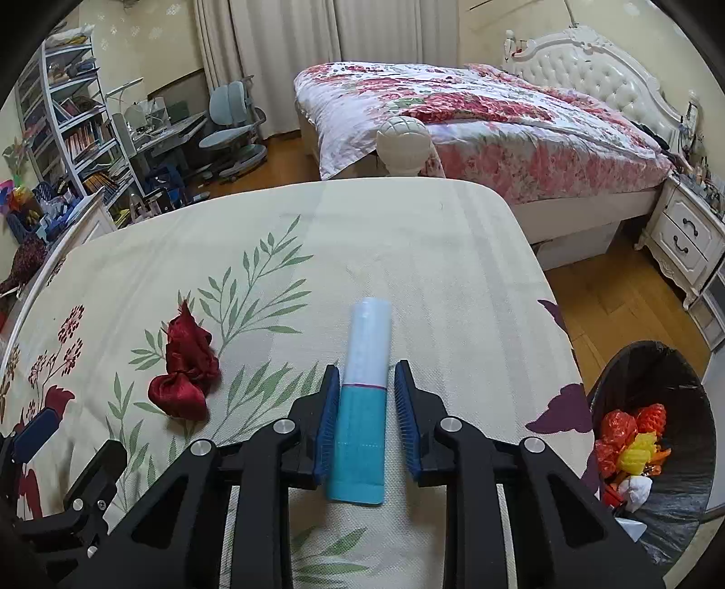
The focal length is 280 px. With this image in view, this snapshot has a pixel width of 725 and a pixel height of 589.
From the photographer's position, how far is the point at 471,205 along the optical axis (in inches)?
8.46

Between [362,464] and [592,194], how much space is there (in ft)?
3.359

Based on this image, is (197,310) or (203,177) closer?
(197,310)

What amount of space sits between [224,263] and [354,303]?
10.9 centimetres

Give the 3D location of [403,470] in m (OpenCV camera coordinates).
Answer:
(0.015, 0.068, 0.099)

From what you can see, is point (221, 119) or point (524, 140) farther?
point (221, 119)

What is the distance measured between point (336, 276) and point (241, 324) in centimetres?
6.4

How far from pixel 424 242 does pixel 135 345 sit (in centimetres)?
22.0

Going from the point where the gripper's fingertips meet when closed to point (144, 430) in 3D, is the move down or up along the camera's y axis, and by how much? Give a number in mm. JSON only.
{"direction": "down", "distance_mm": 35}

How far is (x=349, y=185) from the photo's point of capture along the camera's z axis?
0.797 ft

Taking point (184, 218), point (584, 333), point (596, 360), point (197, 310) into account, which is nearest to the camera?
point (197, 310)

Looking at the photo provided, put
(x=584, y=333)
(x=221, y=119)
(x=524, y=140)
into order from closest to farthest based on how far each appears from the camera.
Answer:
(x=524, y=140), (x=584, y=333), (x=221, y=119)

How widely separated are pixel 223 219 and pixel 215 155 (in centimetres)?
255.1

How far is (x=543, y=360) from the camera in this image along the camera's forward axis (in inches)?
4.91

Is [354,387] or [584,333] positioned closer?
[354,387]

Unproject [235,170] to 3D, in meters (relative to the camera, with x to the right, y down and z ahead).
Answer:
(-1.022, -1.050, 1.823)

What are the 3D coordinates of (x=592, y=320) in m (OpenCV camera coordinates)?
(0.890, 0.060, 0.830)

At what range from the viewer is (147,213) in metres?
1.183

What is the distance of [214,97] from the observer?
156.0 centimetres

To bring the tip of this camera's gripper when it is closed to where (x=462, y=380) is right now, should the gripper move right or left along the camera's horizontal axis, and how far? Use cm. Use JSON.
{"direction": "right", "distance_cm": 4.4}

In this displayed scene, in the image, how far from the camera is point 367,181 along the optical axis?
24.6 centimetres

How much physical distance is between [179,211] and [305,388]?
0.284 m

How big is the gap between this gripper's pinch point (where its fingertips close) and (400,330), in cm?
3.1

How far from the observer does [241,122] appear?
5.835ft

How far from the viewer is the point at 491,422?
0.355ft

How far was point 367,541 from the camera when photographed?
0.264 feet

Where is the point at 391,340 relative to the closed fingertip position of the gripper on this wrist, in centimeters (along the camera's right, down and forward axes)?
(1.2, -1.9, 1.0)
